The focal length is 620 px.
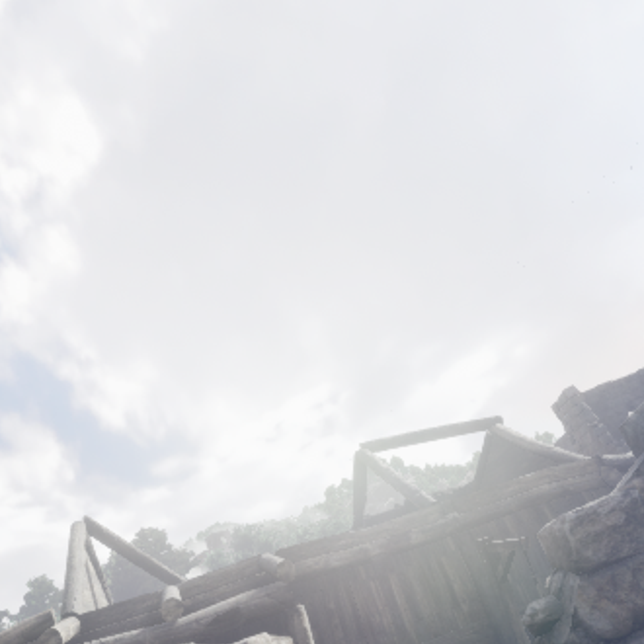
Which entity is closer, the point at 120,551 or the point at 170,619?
the point at 170,619

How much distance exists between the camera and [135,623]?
494 inches

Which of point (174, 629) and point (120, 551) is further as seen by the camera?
point (120, 551)

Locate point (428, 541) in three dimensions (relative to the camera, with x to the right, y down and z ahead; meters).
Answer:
(2.59, 5.46, 14.63)

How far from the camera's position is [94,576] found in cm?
1822

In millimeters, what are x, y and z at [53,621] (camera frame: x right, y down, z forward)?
(-5000, 5618, 10699)

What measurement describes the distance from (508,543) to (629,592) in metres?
7.91

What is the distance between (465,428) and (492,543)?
9.54 meters

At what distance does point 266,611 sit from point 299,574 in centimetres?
256

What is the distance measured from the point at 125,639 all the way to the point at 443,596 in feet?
24.2

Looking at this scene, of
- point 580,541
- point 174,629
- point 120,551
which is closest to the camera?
point 580,541

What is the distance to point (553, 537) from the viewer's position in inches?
174

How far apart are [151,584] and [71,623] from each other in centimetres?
4566

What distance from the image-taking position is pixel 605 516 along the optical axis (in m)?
4.26

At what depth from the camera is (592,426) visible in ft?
85.7

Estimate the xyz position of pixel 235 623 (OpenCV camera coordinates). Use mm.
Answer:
(-1650, 5765, 10987)

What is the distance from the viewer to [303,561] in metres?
13.9

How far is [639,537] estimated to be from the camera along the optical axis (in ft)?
13.7

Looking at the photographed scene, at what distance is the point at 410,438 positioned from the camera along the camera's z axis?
20918 mm

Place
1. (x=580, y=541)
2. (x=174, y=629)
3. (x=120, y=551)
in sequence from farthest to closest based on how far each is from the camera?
(x=120, y=551) → (x=174, y=629) → (x=580, y=541)

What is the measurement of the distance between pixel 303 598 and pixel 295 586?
12.5 inches

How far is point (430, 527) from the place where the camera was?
1478 centimetres
